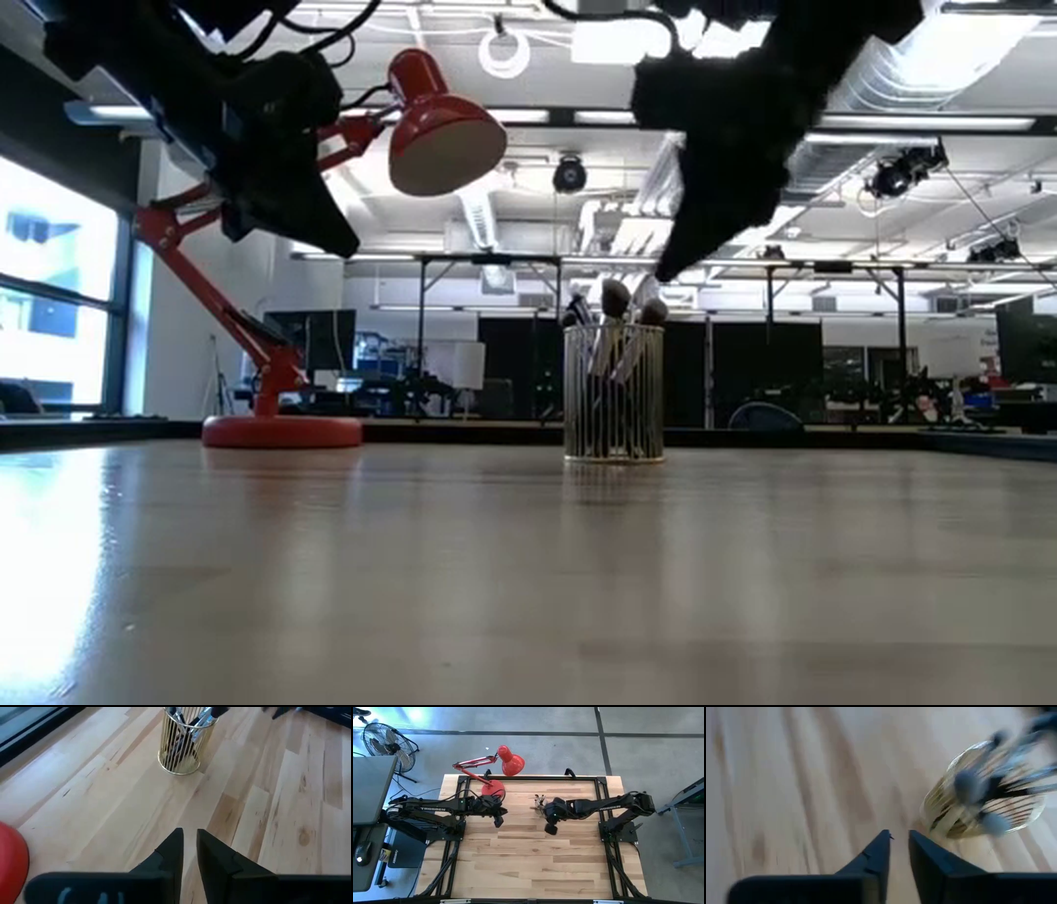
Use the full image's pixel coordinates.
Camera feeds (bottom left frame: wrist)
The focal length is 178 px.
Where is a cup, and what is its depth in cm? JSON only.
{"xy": [181, 745], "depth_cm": 26.6}
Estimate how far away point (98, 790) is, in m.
0.274
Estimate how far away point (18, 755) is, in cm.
28.1
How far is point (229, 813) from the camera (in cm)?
29.1
